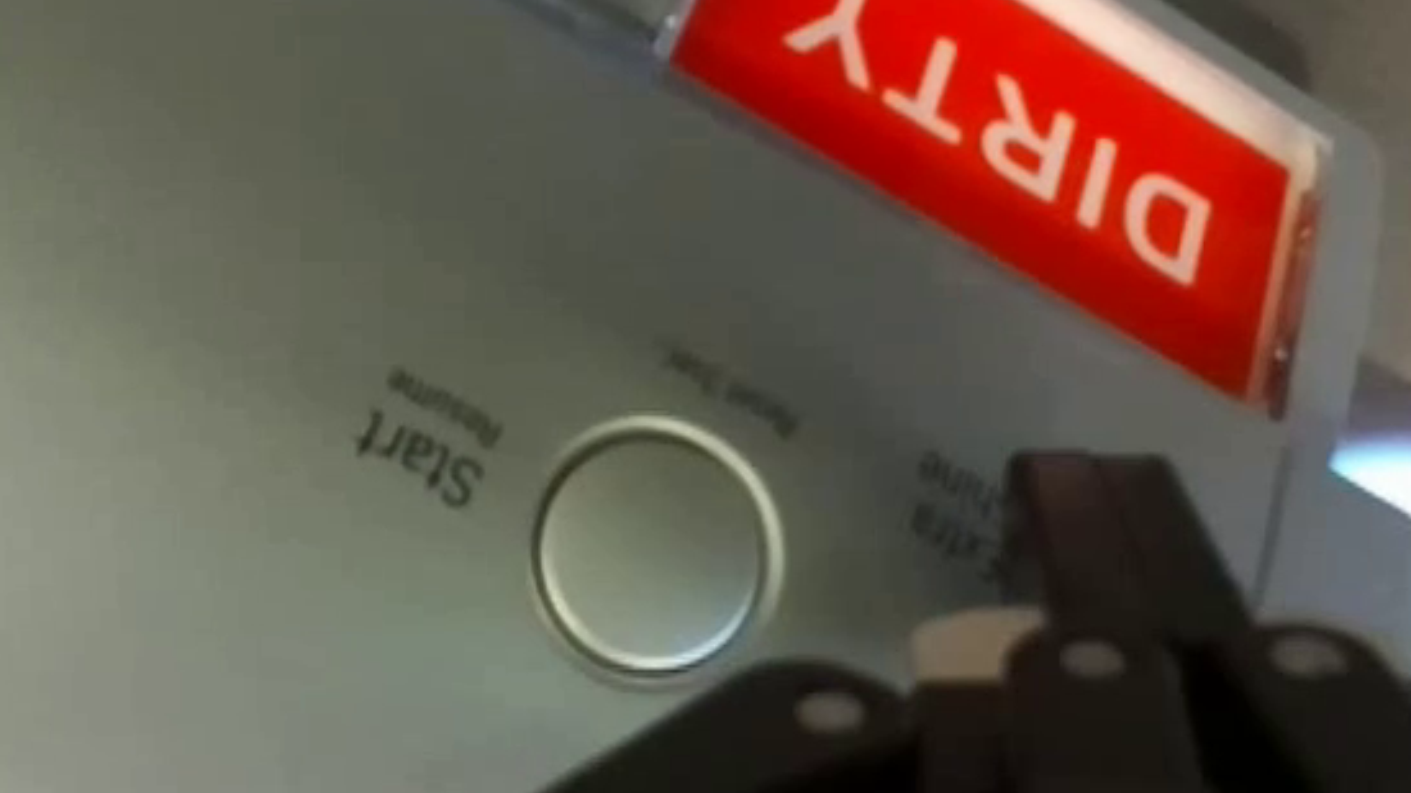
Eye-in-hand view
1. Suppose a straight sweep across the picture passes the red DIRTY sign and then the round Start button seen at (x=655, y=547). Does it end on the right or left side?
Left.
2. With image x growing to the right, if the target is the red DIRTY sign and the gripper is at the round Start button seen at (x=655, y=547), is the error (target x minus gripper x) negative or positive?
Positive.
